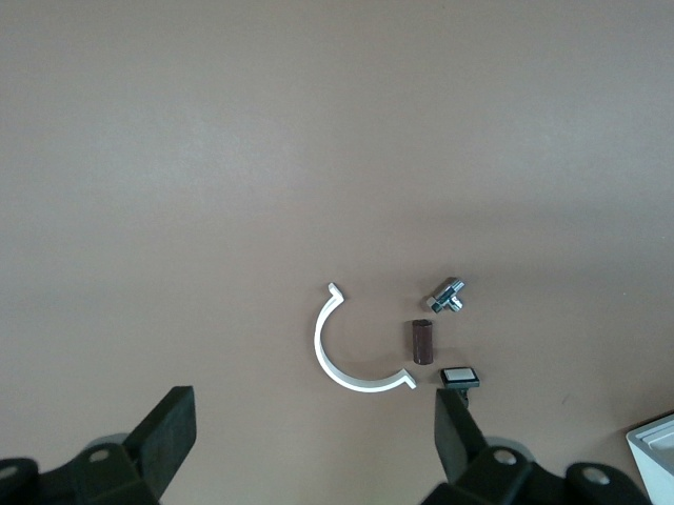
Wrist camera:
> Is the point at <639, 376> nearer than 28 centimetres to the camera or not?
nope
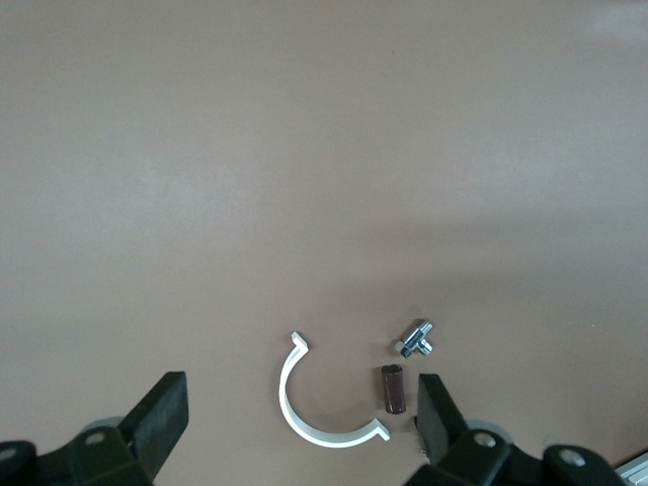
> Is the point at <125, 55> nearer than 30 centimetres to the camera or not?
nope
